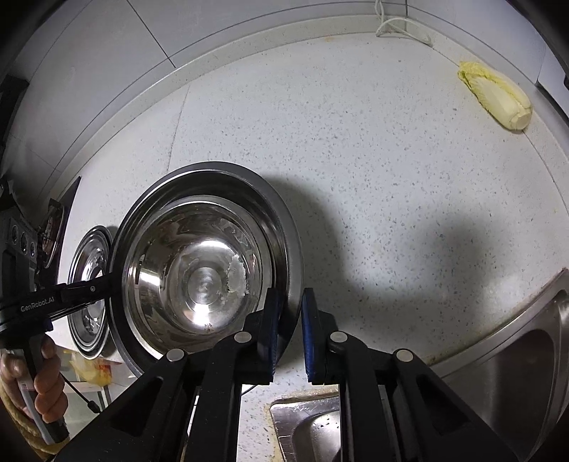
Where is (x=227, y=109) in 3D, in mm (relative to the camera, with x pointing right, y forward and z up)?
(-88, 278, 196)

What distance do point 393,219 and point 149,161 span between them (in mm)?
355

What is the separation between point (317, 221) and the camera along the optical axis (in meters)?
0.183

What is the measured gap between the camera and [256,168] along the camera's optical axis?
0.219m

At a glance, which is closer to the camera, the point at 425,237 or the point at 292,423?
the point at 292,423

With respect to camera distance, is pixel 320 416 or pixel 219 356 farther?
pixel 320 416

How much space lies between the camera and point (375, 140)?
0.196 meters

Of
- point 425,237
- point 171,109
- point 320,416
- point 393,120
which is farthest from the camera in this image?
point 171,109

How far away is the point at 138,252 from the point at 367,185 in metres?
0.213

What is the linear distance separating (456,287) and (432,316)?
3.2 centimetres

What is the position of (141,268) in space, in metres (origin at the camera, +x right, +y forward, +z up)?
(-0.128, 0.161, -0.025)

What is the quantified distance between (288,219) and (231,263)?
66 millimetres

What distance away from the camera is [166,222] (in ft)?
0.545

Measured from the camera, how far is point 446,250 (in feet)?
0.476

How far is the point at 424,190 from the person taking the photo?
16.6cm

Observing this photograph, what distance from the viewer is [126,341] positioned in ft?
0.419

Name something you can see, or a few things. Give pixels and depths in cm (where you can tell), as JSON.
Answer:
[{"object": "cabbage", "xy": [498, 100]}, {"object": "bowl", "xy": [199, 274], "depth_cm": 17.0}, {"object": "steel sink", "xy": [516, 373]}]

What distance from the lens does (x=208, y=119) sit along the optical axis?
28.1 centimetres
